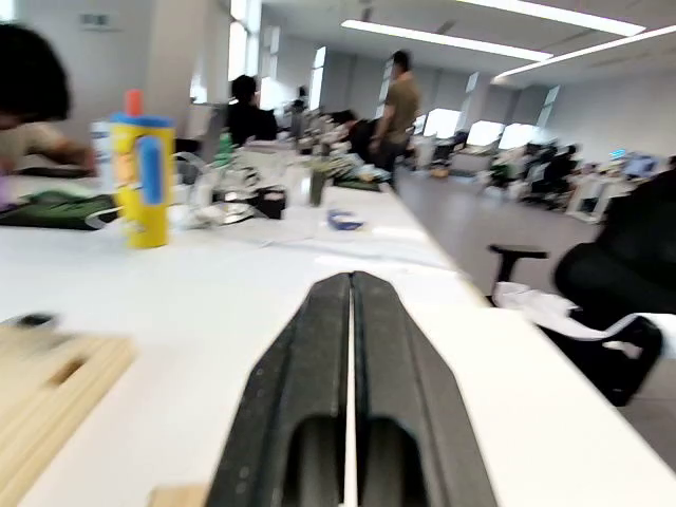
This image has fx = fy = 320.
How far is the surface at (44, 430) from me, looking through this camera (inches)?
About 8.5 in
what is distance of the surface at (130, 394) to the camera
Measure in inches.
About 11.2 in
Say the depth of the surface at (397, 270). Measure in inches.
About 24.1 in
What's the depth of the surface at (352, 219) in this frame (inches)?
About 32.9 in
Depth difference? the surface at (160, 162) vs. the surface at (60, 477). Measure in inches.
About 11.8 in
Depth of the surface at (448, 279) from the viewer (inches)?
About 23.7 in
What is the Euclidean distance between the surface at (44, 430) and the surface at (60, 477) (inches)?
About 1.3 in
